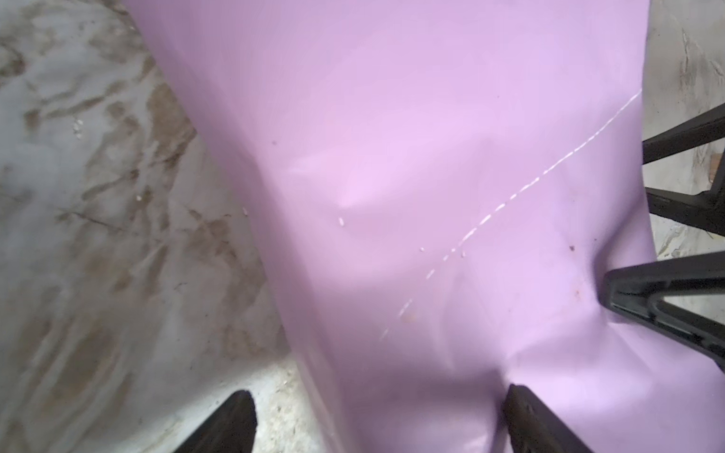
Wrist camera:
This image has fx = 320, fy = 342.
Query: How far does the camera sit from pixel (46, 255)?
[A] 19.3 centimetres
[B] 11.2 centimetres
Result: B
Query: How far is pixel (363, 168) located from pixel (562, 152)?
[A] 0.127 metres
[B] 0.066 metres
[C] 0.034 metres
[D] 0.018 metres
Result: B
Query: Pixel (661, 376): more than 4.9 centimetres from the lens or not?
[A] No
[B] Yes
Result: B
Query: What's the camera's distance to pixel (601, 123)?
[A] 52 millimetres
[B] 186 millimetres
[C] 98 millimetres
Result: C
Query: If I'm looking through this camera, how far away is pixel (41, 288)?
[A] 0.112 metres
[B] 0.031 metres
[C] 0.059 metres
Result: A
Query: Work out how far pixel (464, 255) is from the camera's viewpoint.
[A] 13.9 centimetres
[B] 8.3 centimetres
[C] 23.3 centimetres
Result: B
